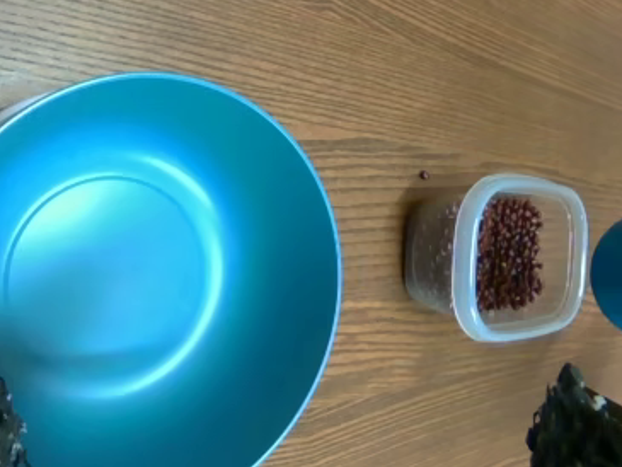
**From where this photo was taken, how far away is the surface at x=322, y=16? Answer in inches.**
14.6 inches

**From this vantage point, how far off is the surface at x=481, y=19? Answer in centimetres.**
48.1 centimetres

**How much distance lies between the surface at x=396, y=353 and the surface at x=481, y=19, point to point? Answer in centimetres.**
29.5 centimetres

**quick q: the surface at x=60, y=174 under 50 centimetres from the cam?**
yes

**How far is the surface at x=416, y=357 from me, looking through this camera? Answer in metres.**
0.454 metres

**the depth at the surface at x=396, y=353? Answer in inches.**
17.2 inches

